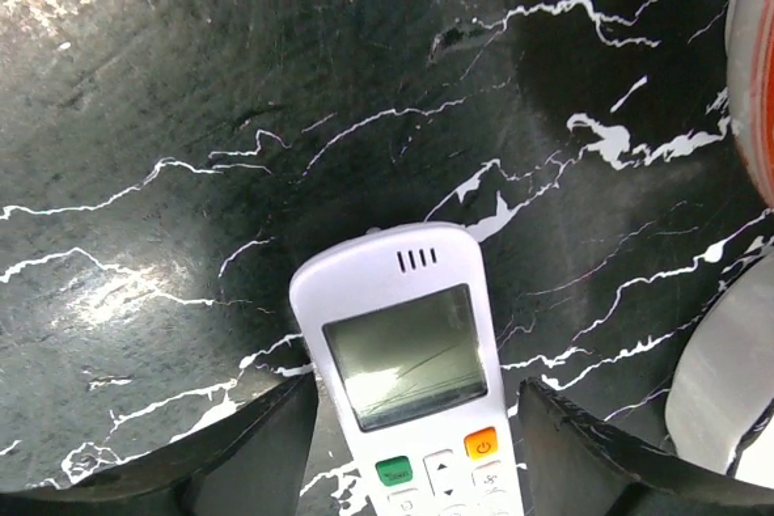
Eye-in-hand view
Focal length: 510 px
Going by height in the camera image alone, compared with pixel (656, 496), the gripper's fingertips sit higher.
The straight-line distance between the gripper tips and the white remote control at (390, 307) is 4cm.
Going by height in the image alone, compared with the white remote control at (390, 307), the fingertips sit lower.
